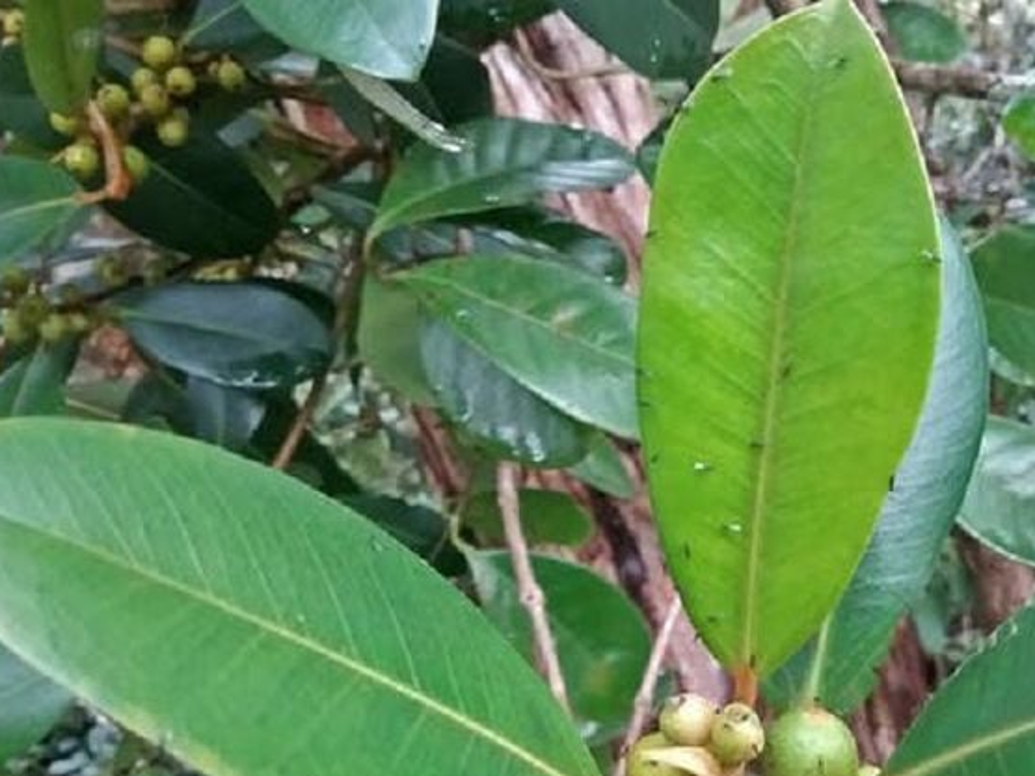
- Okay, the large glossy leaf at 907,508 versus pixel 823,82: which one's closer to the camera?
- pixel 823,82
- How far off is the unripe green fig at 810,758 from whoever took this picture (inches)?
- 14.1 inches
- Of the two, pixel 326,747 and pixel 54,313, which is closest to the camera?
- pixel 326,747
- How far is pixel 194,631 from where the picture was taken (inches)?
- 13.0 inches
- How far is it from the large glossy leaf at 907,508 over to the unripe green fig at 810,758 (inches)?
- 2.1 inches
